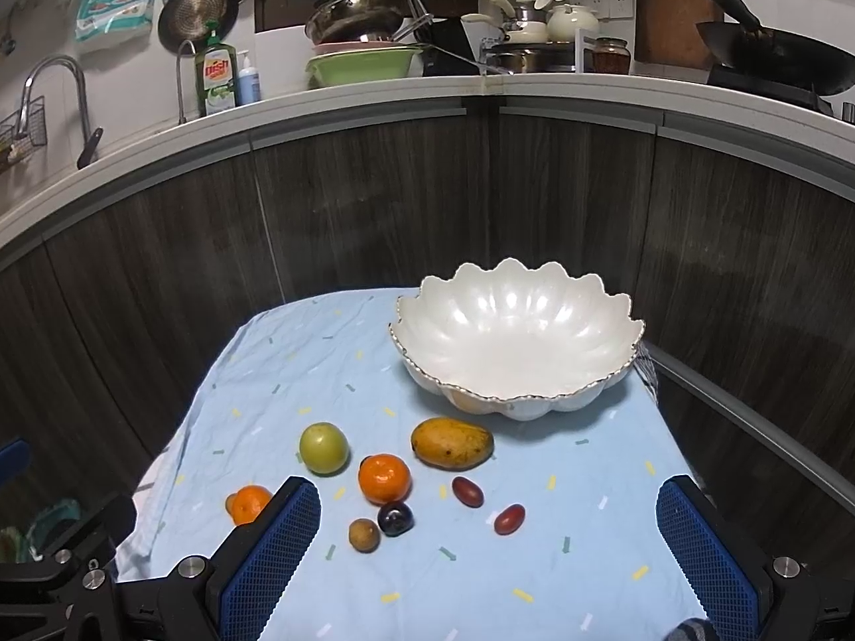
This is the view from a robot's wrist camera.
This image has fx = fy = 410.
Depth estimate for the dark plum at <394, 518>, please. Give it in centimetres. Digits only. 30.4
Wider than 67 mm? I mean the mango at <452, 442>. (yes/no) No
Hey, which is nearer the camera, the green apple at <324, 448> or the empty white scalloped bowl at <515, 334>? green apple
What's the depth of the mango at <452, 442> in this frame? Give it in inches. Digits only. 14.1
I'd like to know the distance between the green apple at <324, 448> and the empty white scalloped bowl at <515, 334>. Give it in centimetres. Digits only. 29.1
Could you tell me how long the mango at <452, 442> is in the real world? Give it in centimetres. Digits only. 7.5
